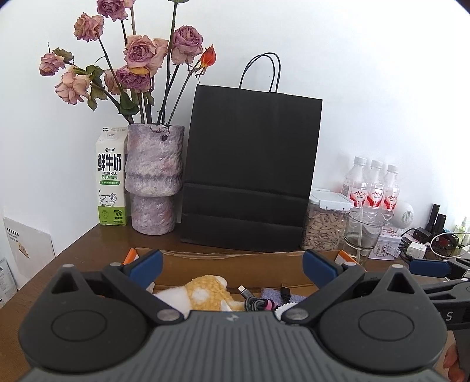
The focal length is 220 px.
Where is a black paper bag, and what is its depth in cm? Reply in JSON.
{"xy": [252, 143], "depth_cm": 41.3}
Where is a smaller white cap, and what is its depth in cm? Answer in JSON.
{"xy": [361, 161], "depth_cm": 47.7}
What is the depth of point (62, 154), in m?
0.53
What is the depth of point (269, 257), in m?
0.31
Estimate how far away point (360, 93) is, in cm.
46.9
